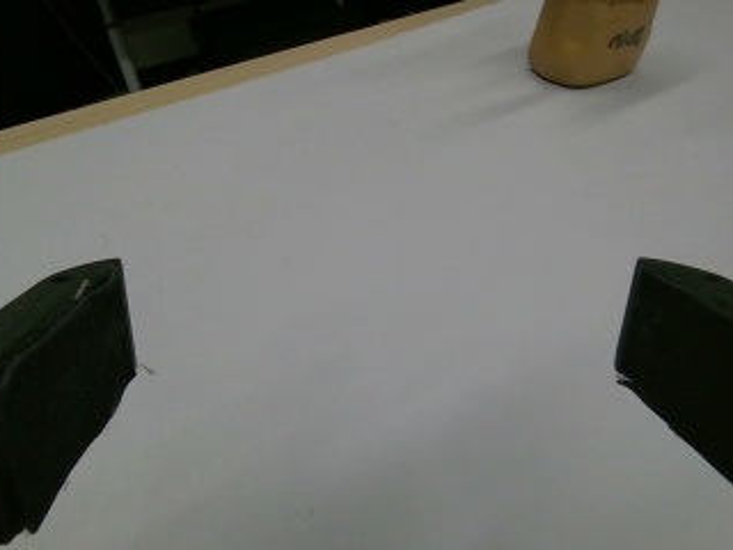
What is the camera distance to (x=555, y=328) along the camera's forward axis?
0.216 meters

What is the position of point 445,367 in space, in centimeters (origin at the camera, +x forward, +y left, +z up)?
(20.3, -3.2, -3.8)

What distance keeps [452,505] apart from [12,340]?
0.467 ft

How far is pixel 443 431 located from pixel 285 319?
85mm

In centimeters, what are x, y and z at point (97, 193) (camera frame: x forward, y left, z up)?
(30.6, 17.1, 5.2)

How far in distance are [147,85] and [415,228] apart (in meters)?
1.570

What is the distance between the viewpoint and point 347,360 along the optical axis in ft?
0.679

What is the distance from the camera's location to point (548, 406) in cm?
18.9

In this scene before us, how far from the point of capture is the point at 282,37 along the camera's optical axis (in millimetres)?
1146

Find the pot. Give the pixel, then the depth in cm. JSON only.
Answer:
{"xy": [594, 40], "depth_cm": 35.5}

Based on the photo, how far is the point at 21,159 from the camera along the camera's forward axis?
34.3 centimetres

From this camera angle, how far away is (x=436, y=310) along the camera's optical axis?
225 millimetres

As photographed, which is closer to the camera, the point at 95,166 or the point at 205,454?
the point at 205,454

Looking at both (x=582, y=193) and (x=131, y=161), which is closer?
(x=582, y=193)

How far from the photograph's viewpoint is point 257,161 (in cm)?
32.6

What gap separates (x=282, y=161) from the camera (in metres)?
0.325

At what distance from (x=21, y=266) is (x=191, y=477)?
0.167m

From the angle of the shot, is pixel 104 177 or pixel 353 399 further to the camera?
pixel 104 177
